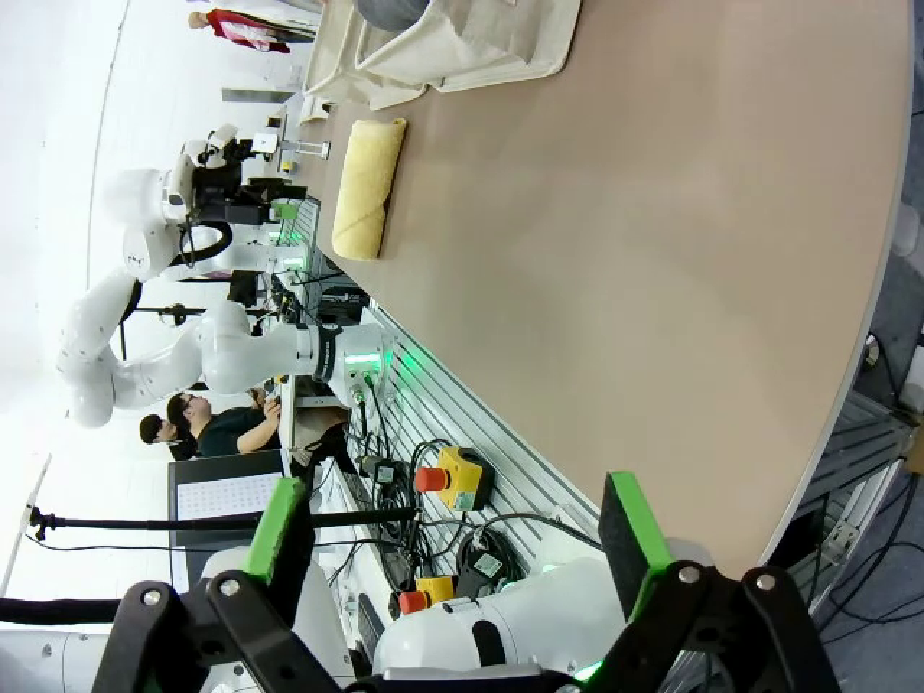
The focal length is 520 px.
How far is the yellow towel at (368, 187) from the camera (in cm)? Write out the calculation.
True span ≈ 7.7 cm
Opposite edges: (340, 182), (390, 192)
Span in pixels = sqrt((390 - 340)^2 + (192 - 182)^2) = 51 px
Depth = focal length * true span / span in pixels = 520 * 7.7 / 51 = 78.5 cm
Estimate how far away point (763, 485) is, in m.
0.246
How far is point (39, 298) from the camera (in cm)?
416.7
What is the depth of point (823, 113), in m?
0.207
